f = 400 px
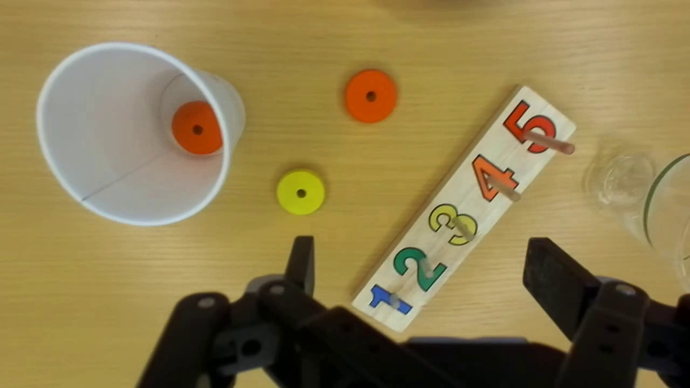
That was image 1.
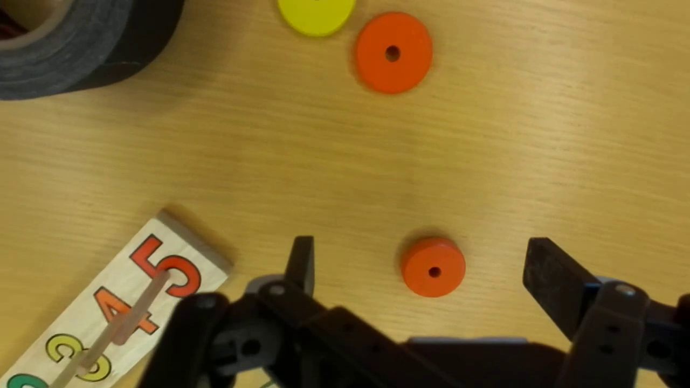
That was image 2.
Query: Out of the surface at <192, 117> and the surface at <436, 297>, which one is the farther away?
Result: surface at <436, 297>
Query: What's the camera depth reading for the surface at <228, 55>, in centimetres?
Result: 20
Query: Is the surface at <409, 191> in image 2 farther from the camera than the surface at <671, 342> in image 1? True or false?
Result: true
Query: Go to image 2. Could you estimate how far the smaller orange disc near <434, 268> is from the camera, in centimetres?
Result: 24
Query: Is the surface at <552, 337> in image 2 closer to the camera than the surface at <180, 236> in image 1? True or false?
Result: true
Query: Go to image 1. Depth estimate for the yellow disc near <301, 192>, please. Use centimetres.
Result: 31
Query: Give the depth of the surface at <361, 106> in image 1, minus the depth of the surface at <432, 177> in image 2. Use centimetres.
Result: 6
